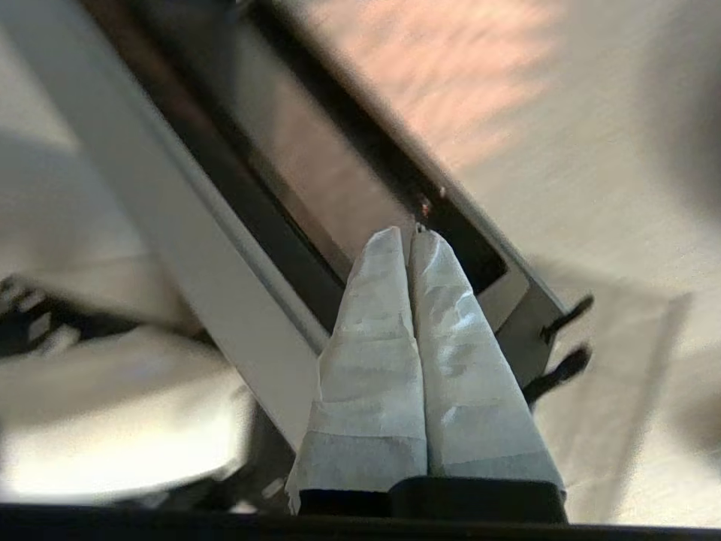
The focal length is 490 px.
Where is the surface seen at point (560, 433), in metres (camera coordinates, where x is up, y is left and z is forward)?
(-0.127, -0.157, 0.379)

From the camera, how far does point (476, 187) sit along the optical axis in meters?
0.367

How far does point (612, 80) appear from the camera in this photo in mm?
311

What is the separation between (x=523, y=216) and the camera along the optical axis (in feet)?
1.161

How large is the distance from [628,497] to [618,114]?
0.280 metres

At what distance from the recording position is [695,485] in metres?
0.343

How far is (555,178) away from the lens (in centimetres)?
33.9

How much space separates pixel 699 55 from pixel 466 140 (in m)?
0.148

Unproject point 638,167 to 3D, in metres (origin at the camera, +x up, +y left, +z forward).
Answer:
(0.067, -0.181, 0.314)

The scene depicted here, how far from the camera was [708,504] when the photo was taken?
340 mm

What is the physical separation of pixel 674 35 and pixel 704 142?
67 millimetres

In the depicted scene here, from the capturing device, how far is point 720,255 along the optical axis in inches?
12.28

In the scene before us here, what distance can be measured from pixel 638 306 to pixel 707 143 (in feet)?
0.372

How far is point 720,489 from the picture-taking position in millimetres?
336

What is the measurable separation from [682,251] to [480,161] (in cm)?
14.8

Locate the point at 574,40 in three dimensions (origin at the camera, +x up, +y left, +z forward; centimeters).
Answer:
(15.0, -14.1, 31.6)

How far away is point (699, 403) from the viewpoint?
33.5 centimetres

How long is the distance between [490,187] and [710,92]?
14.2cm
